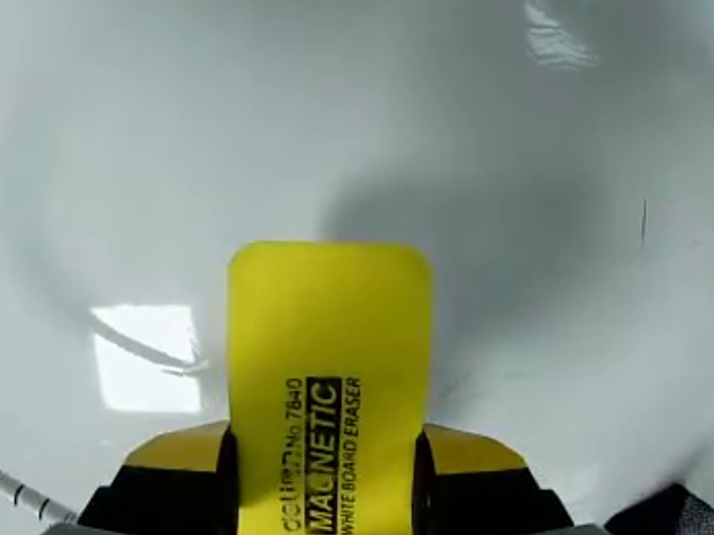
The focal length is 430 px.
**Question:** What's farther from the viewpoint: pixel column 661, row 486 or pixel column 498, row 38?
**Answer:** pixel column 661, row 486

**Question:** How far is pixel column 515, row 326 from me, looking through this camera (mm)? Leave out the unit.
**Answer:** 182

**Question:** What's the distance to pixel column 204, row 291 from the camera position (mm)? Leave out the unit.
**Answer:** 169

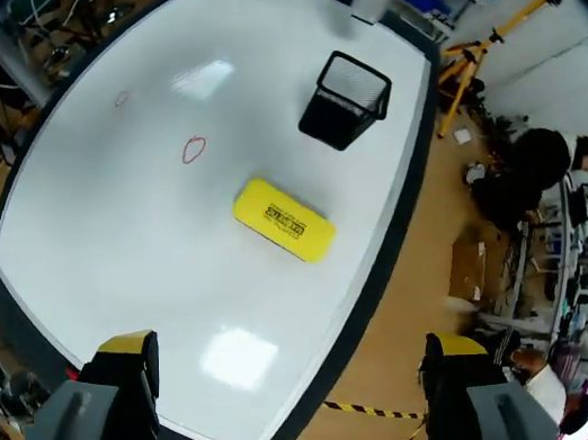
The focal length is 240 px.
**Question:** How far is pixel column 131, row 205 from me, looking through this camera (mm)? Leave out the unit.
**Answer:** 238

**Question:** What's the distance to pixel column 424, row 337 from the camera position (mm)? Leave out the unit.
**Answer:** 1183

